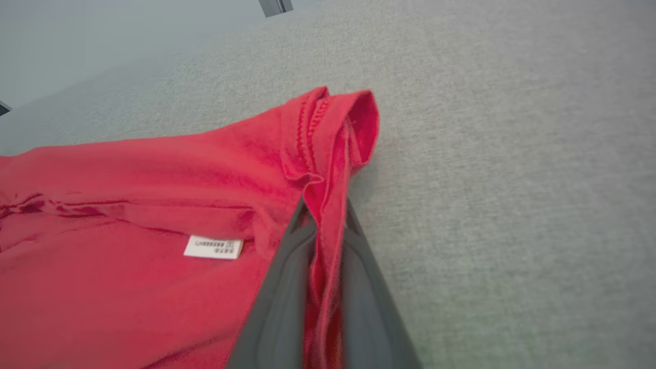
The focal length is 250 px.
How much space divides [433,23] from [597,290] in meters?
0.188

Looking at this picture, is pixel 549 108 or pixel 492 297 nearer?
pixel 492 297

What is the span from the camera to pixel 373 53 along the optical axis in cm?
17.8

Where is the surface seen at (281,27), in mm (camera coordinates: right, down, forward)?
(-44, -154, 248)

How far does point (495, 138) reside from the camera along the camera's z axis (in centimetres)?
11.9

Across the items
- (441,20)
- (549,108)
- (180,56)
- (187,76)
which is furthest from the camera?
(180,56)

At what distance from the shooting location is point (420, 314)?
0.091 meters

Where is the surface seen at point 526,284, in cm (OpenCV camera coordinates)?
(7.3, 3.7, 8.7)

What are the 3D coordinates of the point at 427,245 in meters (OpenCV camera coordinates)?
(0.042, 0.026, 0.102)

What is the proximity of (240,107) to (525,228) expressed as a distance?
0.585ft

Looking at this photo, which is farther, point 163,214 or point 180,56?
point 180,56

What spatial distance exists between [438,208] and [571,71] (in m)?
0.114

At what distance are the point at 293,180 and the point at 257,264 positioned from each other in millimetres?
41

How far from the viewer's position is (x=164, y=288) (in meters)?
0.113

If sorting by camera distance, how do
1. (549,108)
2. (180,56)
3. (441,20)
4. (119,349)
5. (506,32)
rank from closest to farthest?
(119,349) < (549,108) < (506,32) < (441,20) < (180,56)

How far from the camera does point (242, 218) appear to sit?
0.120m

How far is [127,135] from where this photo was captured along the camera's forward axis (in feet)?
0.648

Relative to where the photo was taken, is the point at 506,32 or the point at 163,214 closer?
the point at 163,214

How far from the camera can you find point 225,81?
0.205 m

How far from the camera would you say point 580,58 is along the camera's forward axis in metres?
0.133

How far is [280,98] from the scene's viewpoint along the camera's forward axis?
0.172m

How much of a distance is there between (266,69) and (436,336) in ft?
0.671

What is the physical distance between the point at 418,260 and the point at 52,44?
97.7 cm
